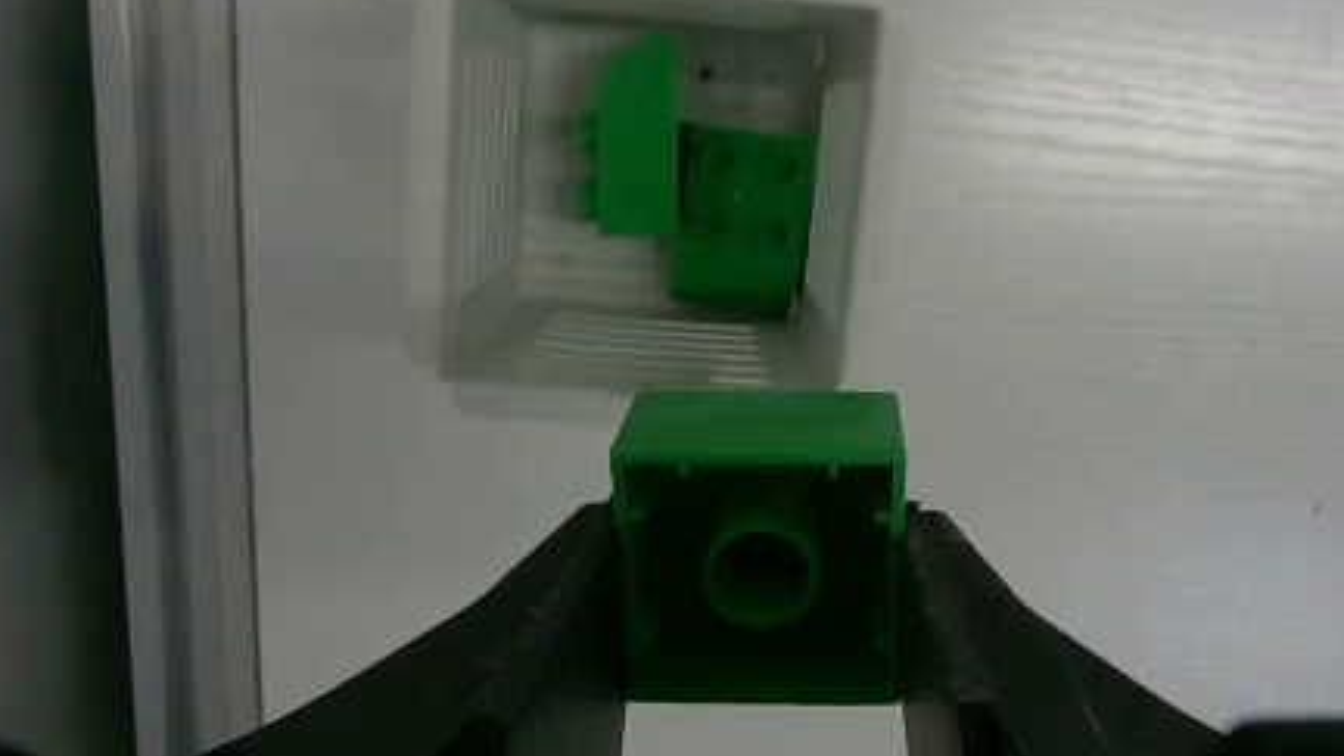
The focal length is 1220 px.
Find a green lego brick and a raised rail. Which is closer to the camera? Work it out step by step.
Green lego brick: at (757, 567), depth ≈ 13.9 cm
Raised rail: at (141, 197), depth ≈ 31.8 cm
Compare the depths: 13.9 < 31.8
Answer: green lego brick
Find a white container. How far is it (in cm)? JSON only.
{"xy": [536, 269], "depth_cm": 31.8}
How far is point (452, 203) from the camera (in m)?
0.224
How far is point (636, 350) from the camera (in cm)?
27.9
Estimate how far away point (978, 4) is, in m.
0.319
